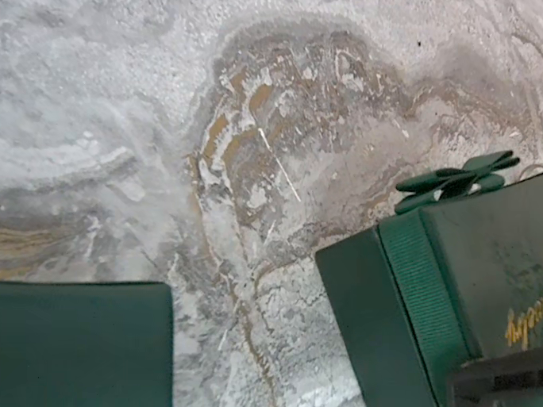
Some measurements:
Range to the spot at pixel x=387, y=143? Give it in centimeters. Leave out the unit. 22.4
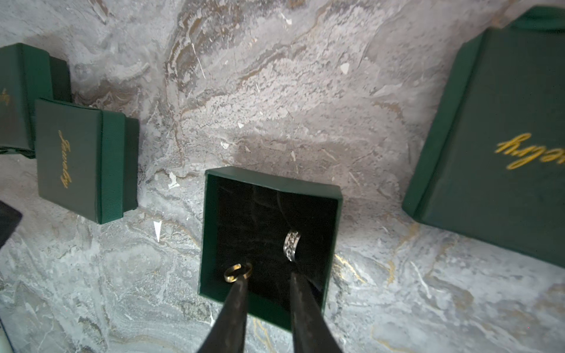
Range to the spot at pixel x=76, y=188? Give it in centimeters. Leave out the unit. 16.4
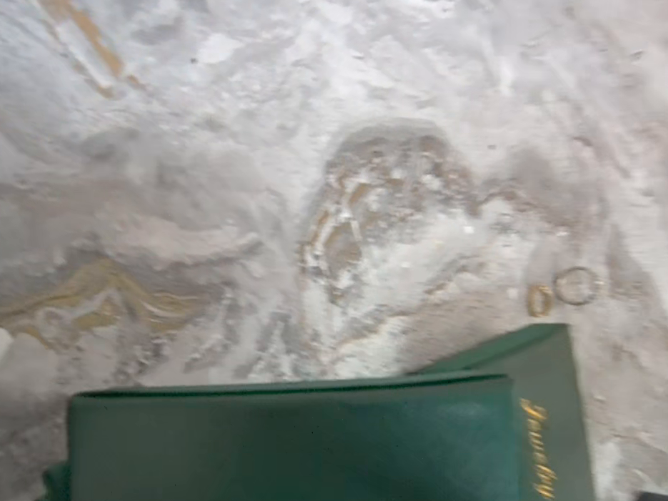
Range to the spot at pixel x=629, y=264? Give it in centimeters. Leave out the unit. 35.9
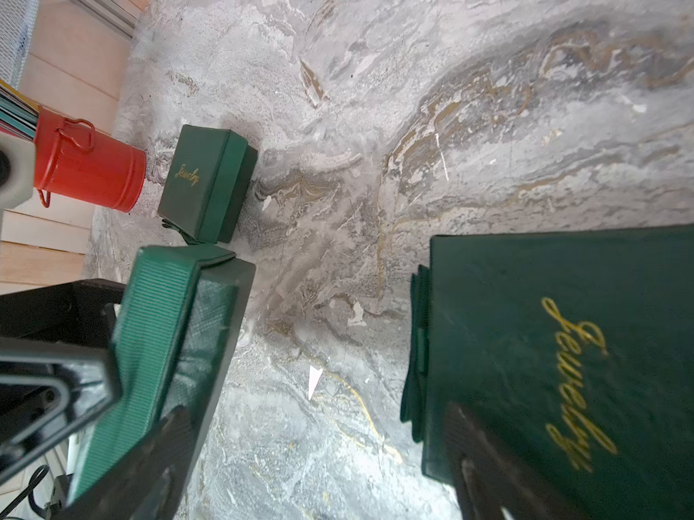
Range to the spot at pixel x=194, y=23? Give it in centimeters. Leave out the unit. 37.0
